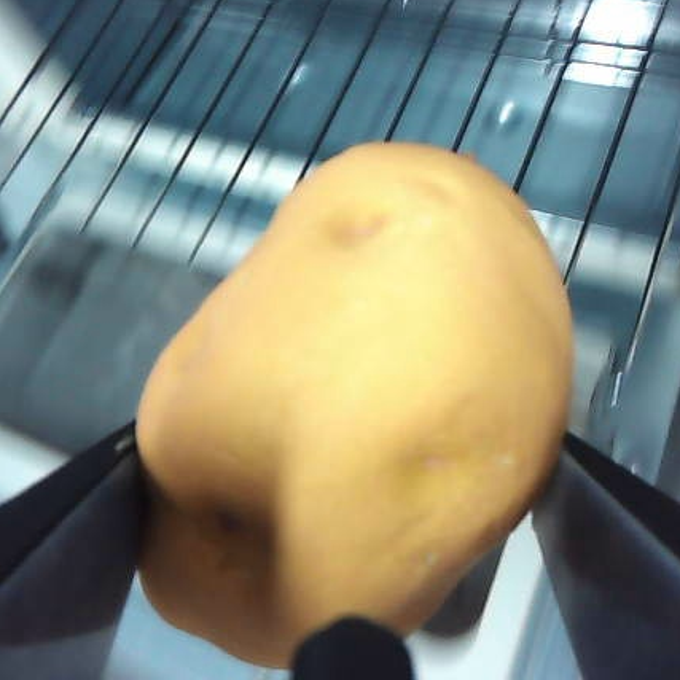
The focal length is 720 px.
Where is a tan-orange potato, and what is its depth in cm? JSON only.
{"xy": [362, 395], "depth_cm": 8.8}
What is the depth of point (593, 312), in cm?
25.0
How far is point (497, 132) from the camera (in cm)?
29.6
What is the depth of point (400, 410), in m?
0.088
